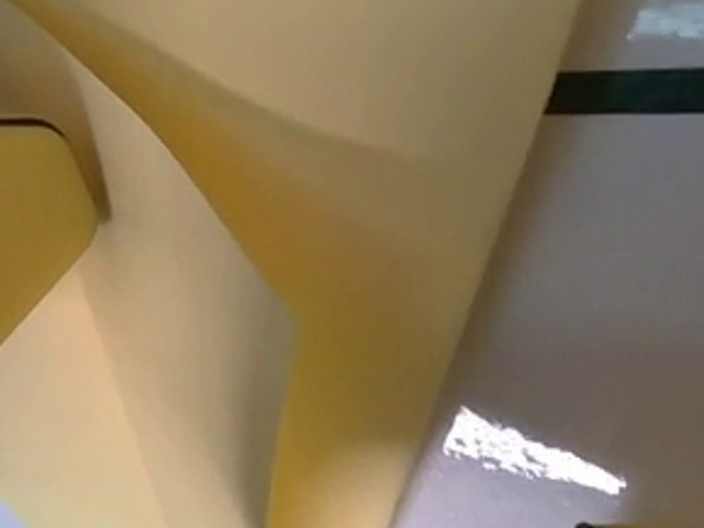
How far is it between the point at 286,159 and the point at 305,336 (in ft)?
0.071

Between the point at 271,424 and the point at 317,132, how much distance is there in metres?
0.040

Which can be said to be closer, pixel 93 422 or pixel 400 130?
pixel 400 130

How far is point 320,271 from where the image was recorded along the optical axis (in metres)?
0.112

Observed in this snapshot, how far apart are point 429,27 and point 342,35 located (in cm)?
1.1

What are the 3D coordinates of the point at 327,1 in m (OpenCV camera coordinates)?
(-0.003, -0.028, 0.102)

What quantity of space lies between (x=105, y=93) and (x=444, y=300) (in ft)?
0.181

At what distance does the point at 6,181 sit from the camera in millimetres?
109

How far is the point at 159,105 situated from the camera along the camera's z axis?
121 millimetres

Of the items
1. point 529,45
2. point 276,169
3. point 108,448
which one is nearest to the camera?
point 529,45

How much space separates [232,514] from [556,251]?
0.064m

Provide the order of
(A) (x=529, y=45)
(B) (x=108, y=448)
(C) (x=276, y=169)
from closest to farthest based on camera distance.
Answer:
1. (A) (x=529, y=45)
2. (C) (x=276, y=169)
3. (B) (x=108, y=448)

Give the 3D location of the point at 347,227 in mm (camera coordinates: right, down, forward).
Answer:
(-1, -4, 109)

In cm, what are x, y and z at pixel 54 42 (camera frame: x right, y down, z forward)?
(-4.1, -3.1, 13.0)

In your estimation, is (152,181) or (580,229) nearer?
(580,229)

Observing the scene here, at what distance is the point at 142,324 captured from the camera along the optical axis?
0.443 feet

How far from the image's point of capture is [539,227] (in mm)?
95

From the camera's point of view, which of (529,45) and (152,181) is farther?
(152,181)

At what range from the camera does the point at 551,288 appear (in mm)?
96

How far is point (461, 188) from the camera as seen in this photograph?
0.099 meters

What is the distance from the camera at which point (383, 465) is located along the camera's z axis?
0.375 feet

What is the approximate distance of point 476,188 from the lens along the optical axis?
0.098 metres
